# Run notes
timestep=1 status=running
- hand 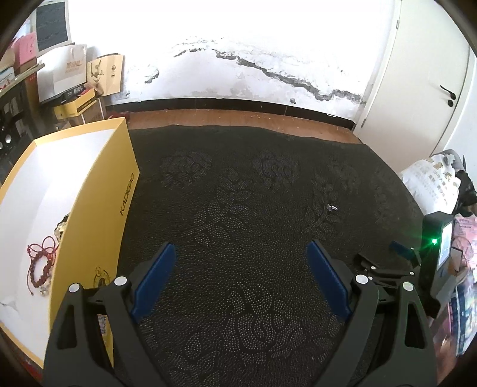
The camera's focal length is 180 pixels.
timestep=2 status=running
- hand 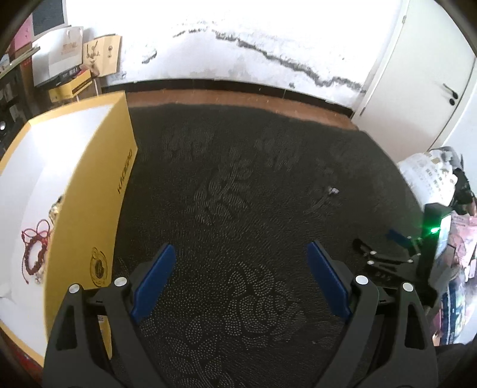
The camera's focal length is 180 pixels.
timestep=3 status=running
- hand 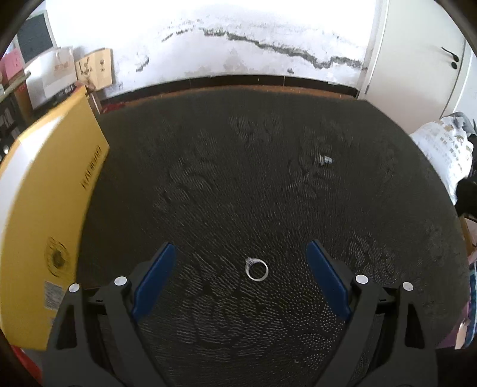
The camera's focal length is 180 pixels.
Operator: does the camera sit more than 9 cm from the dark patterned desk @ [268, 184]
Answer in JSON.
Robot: {"answer": true}
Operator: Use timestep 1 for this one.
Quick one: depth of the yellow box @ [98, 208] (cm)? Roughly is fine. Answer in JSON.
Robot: {"answer_cm": 15}
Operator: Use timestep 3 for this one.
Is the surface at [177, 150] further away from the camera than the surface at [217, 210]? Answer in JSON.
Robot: {"answer": true}
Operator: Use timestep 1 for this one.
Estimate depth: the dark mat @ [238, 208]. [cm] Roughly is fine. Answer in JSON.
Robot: {"answer_cm": 26}
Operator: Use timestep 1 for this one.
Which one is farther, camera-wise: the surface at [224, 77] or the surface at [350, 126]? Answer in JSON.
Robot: {"answer": "surface at [350, 126]"}
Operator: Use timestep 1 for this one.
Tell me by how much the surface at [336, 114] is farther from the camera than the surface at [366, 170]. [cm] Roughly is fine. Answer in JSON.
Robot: {"answer_cm": 116}
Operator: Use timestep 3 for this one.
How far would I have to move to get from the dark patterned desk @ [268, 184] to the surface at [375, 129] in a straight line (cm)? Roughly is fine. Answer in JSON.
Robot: {"answer_cm": 30}
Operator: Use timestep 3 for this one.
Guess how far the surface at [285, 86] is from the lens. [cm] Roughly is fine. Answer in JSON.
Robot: {"answer_cm": 138}
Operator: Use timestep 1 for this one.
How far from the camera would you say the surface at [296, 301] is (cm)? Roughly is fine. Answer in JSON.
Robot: {"answer_cm": 18}
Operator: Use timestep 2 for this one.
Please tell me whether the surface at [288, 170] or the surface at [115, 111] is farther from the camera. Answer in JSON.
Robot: {"answer": "surface at [288, 170]"}
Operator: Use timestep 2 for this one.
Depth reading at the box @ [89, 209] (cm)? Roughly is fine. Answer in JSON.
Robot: {"answer_cm": 12}
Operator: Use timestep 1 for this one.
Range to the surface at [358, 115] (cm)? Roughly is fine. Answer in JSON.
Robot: {"answer_cm": 150}
